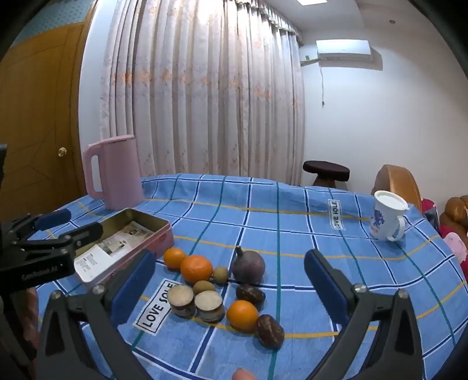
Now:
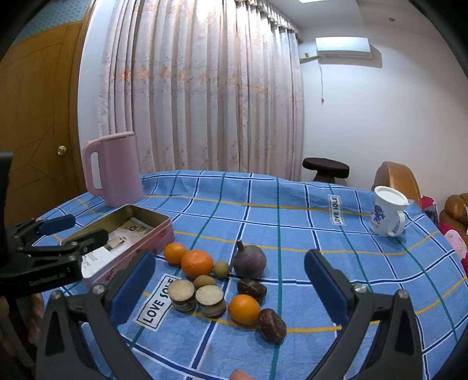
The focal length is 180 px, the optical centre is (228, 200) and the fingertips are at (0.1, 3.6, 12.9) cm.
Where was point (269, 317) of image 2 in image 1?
[266, 323]
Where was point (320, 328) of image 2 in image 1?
[318, 333]
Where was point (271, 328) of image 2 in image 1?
[268, 334]
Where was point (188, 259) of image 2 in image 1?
[188, 264]
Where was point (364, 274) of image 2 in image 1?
[363, 279]
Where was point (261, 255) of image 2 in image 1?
[260, 261]
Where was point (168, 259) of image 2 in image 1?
[167, 264]
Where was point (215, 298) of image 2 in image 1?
[214, 304]
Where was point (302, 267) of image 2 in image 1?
[302, 270]
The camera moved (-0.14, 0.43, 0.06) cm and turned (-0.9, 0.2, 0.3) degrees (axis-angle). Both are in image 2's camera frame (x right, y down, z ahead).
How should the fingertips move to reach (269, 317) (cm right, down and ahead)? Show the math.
Same point in image 1: (266, 323)
Lens distortion: too large to triangulate
Depth by eye ≈ 15.1 cm
Right of the camera ≈ 4.1 cm
Down from the camera ≈ 12.0 cm
Offset = (right, down, depth) − fingertips = (4.1, 12.0, 15.1) − (0.1, 3.6, 12.9) = (4.0, 8.4, 2.2) cm
If I closed now, would that point be between the fingertips? no
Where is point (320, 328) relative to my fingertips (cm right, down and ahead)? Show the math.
Same point in image 1: (318, 333)
Lens distortion: too large to triangulate
Depth by eye ≈ 15.1 cm
Right of the camera ≈ 11.0 cm
Down from the camera ≈ 15.2 cm
Offset = (right, down, depth) − fingertips = (11.0, 15.2, 15.1) − (0.1, 3.6, 12.9) = (10.9, 11.6, 2.2) cm
If I closed now, would that point be between the fingertips? no
